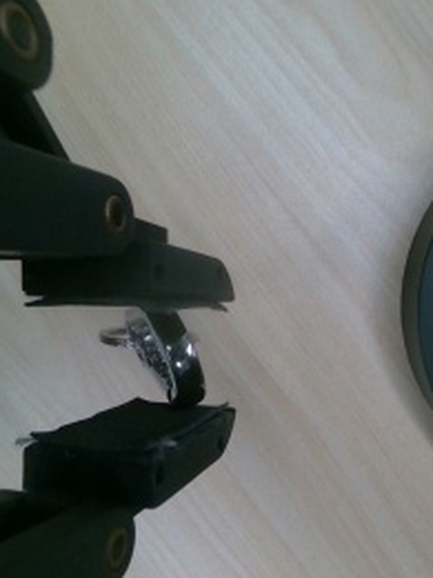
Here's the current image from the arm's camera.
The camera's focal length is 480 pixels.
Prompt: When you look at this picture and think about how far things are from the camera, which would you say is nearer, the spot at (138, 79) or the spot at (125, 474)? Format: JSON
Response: {"result": "spot at (125, 474)"}

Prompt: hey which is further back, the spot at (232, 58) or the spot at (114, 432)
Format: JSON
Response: {"result": "spot at (232, 58)"}

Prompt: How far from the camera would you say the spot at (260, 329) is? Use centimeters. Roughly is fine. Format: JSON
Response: {"result_cm": 20}

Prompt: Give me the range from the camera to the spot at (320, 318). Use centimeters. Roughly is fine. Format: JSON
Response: {"result_cm": 19}

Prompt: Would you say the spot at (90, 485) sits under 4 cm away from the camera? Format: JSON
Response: {"result": false}

